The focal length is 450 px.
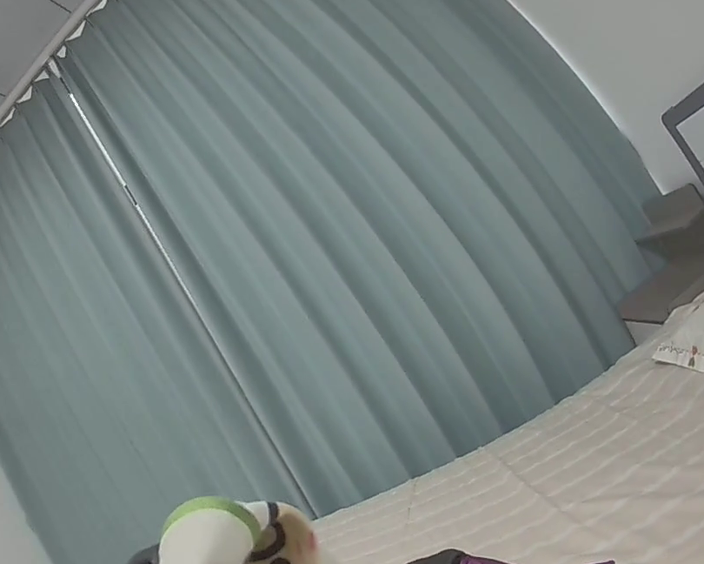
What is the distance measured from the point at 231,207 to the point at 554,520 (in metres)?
1.460

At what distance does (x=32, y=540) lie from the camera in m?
1.857

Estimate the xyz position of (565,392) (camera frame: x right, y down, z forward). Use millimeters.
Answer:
(747, 352, 1562)

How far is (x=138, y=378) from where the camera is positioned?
1785mm

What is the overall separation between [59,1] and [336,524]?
255.1 cm

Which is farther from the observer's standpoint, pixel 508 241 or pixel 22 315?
pixel 22 315

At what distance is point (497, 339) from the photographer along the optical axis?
1602 millimetres

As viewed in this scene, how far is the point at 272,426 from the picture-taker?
1.701 m

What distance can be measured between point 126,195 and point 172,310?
571 millimetres

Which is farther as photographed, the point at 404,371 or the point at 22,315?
the point at 22,315

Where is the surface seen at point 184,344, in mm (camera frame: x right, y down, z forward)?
(-674, 256, 1753)

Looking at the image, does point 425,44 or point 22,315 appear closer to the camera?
point 425,44

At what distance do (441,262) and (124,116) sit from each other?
148.4 centimetres

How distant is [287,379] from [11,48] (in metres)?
2.108

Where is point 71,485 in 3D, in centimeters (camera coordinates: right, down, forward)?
(-137.3, 107.0, 185.6)

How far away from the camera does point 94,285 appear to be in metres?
1.828

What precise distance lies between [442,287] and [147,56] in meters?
1.599

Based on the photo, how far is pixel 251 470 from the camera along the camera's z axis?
1706 mm

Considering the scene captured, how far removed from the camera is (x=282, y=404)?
1.698 m

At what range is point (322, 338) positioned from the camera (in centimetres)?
168.2

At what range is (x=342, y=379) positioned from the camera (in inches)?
65.73
